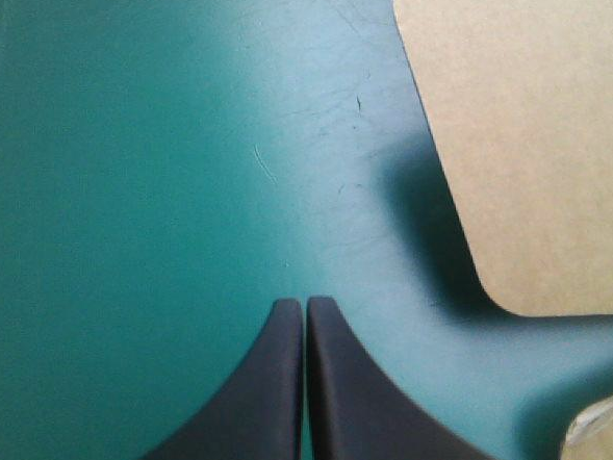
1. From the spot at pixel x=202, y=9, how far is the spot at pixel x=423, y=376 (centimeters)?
20.3cm
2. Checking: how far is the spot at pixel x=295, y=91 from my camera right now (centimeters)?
24.3cm
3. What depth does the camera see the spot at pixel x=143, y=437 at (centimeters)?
21.4cm
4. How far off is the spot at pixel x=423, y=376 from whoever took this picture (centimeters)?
20.9cm
